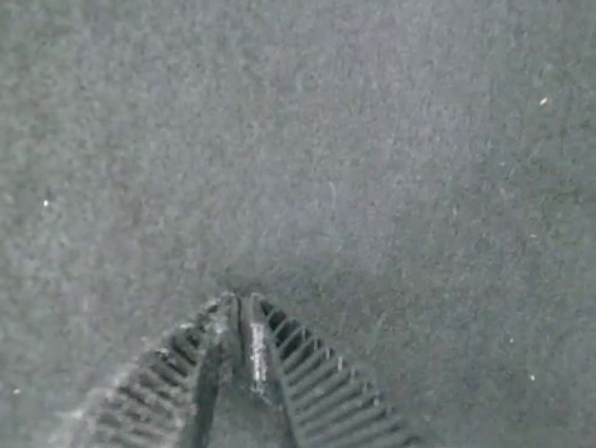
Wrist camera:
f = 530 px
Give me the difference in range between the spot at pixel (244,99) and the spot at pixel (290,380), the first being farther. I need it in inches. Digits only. 1.1
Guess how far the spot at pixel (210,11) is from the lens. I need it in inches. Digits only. 4.7
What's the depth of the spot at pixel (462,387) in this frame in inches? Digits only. 5.3
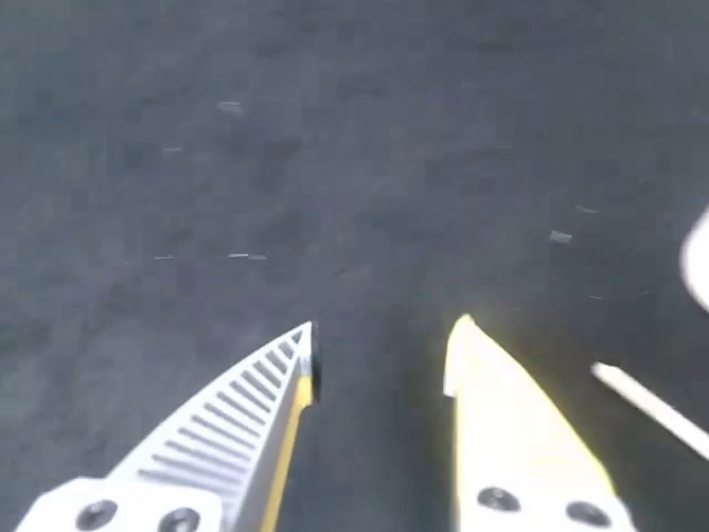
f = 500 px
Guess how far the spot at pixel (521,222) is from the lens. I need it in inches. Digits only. 7.4
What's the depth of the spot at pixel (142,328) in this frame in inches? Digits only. 7.0
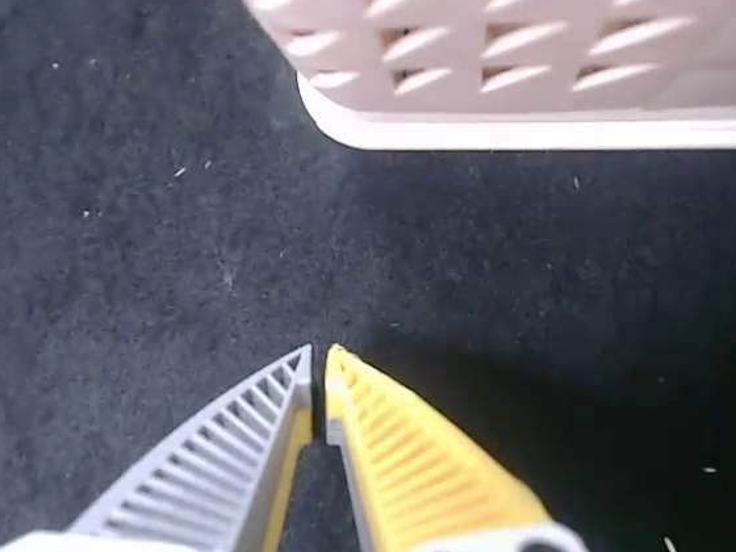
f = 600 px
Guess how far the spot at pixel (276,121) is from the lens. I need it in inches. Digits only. 5.6
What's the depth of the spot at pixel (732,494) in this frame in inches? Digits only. 4.9
